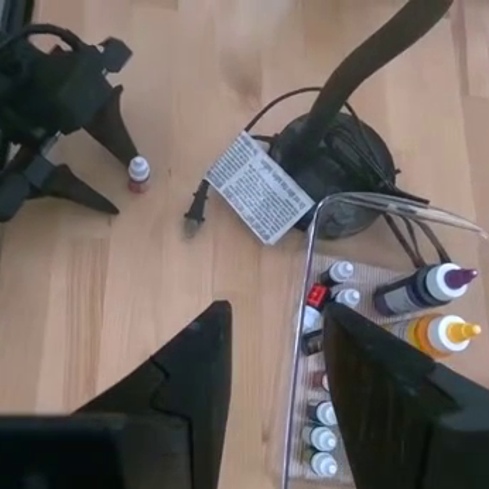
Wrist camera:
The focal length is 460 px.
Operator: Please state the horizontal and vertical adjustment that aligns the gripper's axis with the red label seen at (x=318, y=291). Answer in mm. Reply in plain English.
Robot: The in-plane displacement from the gripper axis to the red label seen at (x=318, y=291) amounts to 64 mm to the right and 123 mm down.
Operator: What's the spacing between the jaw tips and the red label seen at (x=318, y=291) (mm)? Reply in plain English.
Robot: Straight-line range from the fingertips to the red label seen at (x=318, y=291): 315 mm.
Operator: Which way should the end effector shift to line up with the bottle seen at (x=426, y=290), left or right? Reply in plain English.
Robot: The bottle seen at (x=426, y=290) is positioned to the gripper's right.
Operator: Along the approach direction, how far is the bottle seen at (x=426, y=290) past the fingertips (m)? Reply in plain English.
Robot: The forward distance from the fingertips along the gripper's axis to the bottle seen at (x=426, y=290) is 0.237 m.
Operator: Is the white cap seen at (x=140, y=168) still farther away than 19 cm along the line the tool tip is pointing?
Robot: Yep
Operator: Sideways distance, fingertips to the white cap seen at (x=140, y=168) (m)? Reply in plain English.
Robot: The side-to-side move that centers the gripper on the white cap seen at (x=140, y=168) is 0.096 m to the left.
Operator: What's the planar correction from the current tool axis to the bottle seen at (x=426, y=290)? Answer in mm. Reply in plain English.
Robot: The alignment correction needed for the bottle seen at (x=426, y=290) in the gripper frame is 142 mm to the right and 101 mm down.
